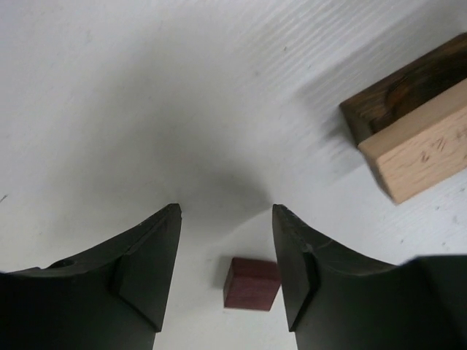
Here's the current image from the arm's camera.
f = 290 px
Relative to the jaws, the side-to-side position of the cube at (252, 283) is 15 millimeters right.
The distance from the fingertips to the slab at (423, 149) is 92 millimeters.
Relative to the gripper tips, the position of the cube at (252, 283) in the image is lower.
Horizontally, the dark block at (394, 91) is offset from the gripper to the right.
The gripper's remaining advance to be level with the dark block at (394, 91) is 21 millimeters.
